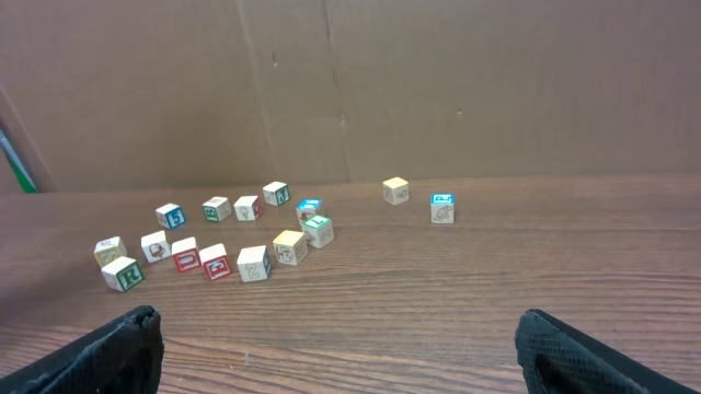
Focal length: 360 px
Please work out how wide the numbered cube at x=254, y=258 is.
The numbered cube at x=254, y=258: about 0.036m.
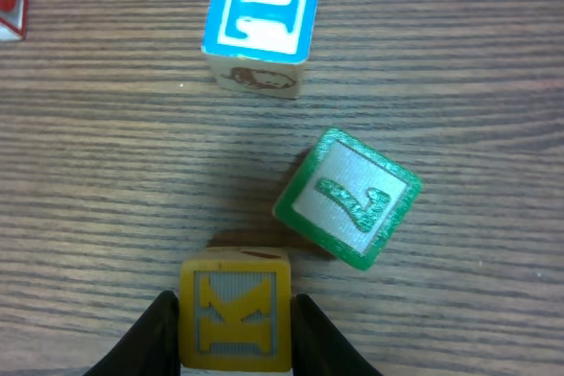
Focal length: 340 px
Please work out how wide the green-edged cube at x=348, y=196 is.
The green-edged cube at x=348, y=196: about 0.029m.
